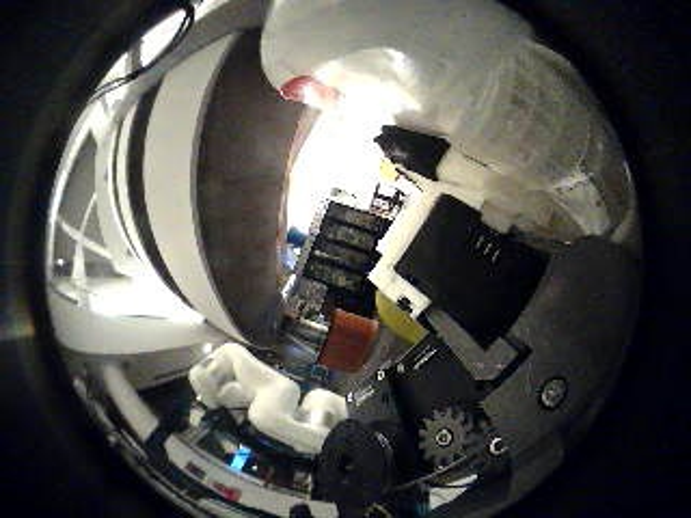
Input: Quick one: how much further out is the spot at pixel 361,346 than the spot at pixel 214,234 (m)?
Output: 1.15 m
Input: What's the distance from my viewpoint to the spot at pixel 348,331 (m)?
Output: 2.47 m
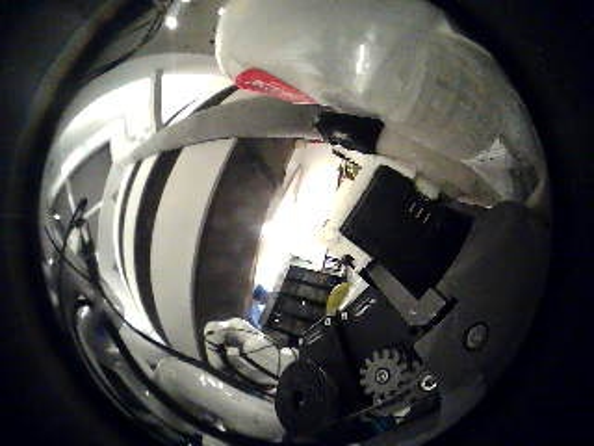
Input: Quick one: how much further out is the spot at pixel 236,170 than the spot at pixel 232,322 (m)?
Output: 1.21 m
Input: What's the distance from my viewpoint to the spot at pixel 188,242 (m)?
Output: 1.48 m
